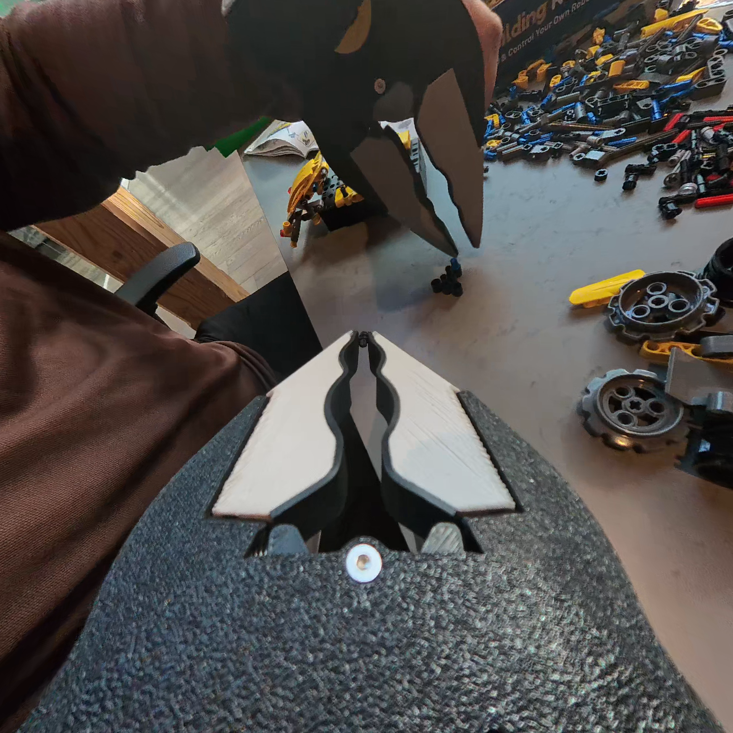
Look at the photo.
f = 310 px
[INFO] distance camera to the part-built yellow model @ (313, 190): 29.1 centimeters.
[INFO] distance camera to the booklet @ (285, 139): 42.8 centimeters.
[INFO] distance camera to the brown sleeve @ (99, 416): 22.0 centimeters.
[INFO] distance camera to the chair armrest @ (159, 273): 50.2 centimeters.
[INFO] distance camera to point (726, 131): 18.5 centimeters.
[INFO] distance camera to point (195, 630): 4.4 centimeters.
